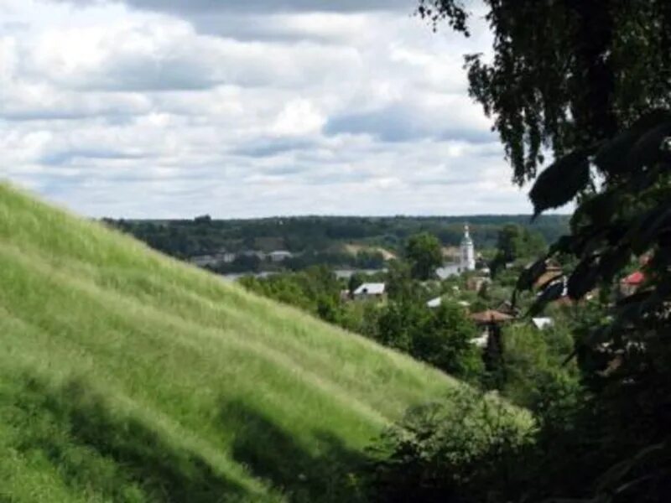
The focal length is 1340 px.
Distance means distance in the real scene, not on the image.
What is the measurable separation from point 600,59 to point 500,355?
12.1ft

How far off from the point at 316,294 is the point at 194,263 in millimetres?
44426

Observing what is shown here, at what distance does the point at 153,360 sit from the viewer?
14.9 m

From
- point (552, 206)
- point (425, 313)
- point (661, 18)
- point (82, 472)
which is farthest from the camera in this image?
point (425, 313)

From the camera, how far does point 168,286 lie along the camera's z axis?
2281 centimetres

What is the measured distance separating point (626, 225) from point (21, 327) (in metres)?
10.9

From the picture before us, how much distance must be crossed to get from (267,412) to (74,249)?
7.99 metres

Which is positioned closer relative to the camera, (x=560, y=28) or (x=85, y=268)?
(x=560, y=28)

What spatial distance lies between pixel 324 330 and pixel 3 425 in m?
17.0

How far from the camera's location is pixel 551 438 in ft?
24.3

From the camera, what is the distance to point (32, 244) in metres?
21.2

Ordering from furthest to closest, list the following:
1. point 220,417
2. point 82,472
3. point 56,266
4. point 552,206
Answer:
1. point 56,266
2. point 220,417
3. point 82,472
4. point 552,206

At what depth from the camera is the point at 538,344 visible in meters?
31.3

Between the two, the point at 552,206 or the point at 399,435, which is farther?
the point at 399,435

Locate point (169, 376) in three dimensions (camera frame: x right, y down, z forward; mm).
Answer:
(-1797, 1353, 14500)

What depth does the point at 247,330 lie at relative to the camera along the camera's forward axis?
2266 cm

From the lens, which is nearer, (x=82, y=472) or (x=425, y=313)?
(x=82, y=472)

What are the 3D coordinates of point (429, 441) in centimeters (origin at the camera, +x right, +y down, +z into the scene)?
(84, 171, 1209)

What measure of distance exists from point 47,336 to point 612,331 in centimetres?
1087

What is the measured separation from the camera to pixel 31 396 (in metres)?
10.6

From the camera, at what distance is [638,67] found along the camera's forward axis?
1407 cm

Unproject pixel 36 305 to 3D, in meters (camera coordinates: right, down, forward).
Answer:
(-3.30, 0.60, 14.82)

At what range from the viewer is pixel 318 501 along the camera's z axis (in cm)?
1269
